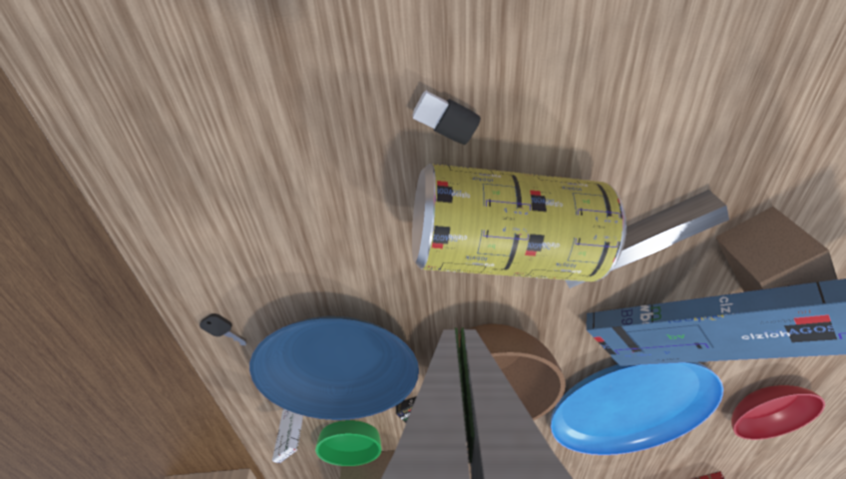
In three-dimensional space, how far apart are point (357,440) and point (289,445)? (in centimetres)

12

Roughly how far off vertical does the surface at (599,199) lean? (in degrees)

19

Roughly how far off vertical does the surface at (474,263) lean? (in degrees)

72

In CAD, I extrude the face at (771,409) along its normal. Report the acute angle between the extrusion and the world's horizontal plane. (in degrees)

89

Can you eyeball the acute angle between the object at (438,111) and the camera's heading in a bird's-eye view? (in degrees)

57

